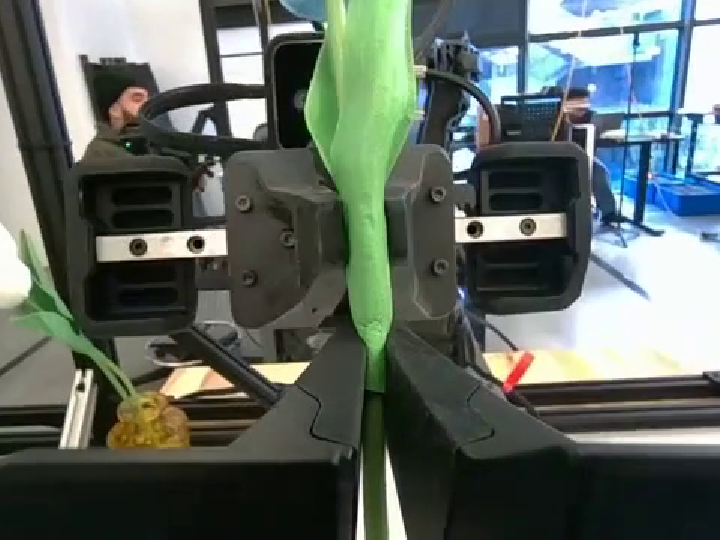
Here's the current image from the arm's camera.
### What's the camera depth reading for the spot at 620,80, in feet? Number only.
13.3

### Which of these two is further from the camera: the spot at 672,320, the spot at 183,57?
spot at 183,57

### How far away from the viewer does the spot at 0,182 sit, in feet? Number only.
10.8

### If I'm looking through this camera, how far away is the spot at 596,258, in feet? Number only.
11.9

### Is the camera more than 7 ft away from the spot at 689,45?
Yes

